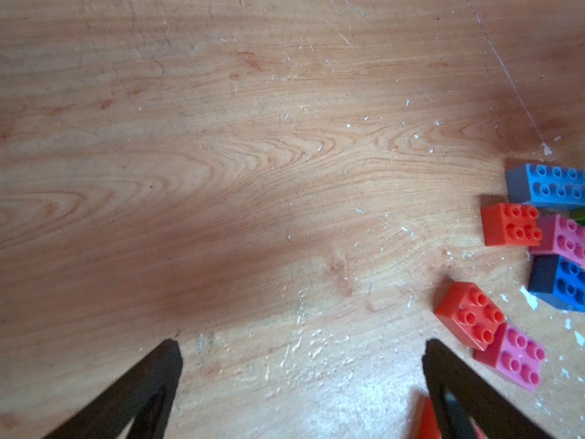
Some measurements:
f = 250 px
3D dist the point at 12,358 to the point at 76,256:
0.059 m
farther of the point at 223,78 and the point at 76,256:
The point at 223,78
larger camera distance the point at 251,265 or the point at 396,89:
The point at 396,89
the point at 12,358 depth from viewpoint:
0.148 m
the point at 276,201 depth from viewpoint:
0.186 m
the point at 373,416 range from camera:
0.167 m
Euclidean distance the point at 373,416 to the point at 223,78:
0.260 m
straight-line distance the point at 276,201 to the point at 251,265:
0.048 m
